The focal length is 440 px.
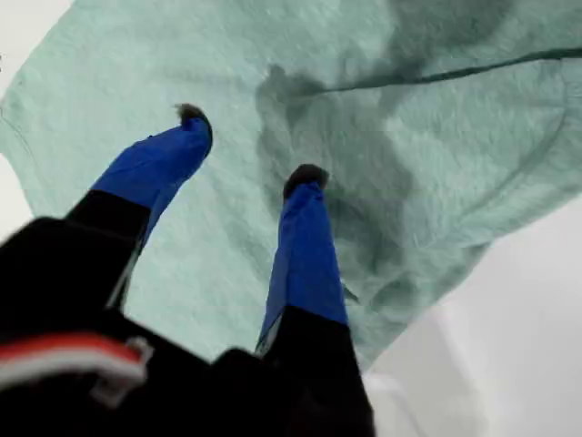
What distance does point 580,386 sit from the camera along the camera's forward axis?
0.682 ft

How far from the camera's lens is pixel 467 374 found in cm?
23.0

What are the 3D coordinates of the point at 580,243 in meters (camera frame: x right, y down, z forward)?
(0.124, 0.011, 0.191)

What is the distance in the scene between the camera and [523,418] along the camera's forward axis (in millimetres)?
222

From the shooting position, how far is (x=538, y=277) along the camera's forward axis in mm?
203

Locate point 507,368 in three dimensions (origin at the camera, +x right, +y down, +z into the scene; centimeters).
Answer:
(10.8, 7.3, 22.1)

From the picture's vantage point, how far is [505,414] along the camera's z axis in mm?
223

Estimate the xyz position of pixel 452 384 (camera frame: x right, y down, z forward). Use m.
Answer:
(0.085, 0.086, 0.232)

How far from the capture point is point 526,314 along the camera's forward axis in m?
0.210

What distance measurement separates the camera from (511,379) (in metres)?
0.222

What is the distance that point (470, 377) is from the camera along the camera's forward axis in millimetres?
229

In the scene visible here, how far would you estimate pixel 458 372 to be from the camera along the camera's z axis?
0.231m
